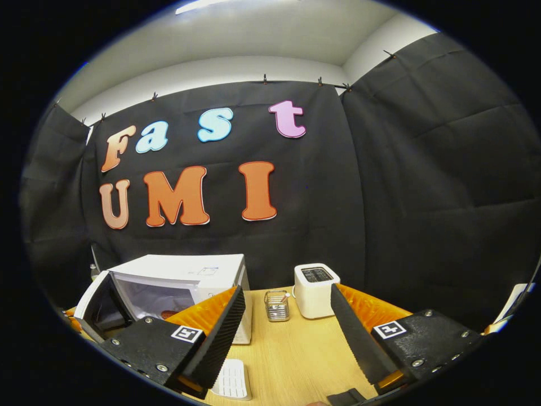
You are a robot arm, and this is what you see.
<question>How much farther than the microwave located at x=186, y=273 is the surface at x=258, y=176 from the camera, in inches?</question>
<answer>16.8 inches</answer>
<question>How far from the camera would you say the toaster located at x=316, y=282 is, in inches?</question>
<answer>18.2 inches</answer>
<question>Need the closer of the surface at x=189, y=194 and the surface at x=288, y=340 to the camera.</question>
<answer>The surface at x=288, y=340</answer>
